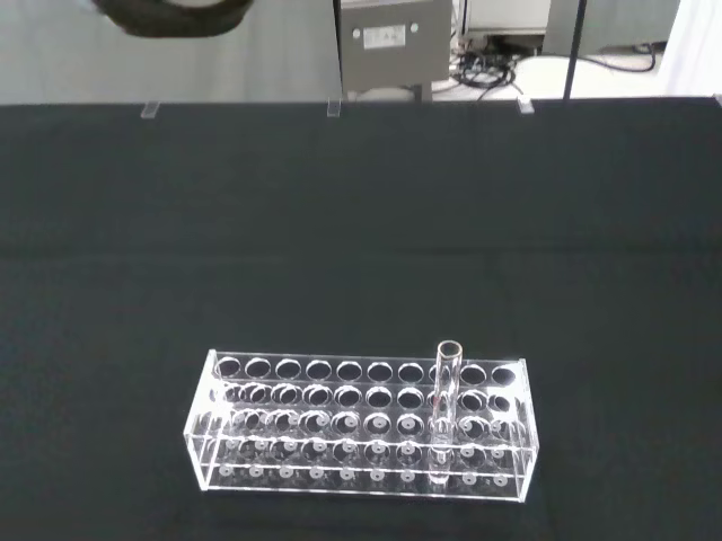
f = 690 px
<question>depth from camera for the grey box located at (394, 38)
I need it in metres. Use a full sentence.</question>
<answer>Along the camera's viewing axis, the grey box located at (394, 38) is 1.898 m out.</answer>
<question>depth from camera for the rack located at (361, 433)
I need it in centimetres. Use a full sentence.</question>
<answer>Relative to the camera, the rack located at (361, 433) sits at a depth of 50.7 cm.</answer>
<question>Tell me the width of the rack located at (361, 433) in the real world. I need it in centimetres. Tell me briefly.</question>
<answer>Edge to edge, the rack located at (361, 433) spans 10.4 cm.</answer>
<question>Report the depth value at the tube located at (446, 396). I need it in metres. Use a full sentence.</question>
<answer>In camera coordinates, the tube located at (446, 396) has a depth of 0.474 m.</answer>
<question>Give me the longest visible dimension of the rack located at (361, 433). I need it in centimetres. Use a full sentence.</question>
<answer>In the real world, the longest dimension of the rack located at (361, 433) is about 24.7 cm.</answer>
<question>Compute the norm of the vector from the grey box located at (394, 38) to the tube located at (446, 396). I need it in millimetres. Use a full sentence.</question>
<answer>Going straight from the grey box located at (394, 38) to the tube located at (446, 396) covers 1598 mm.</answer>
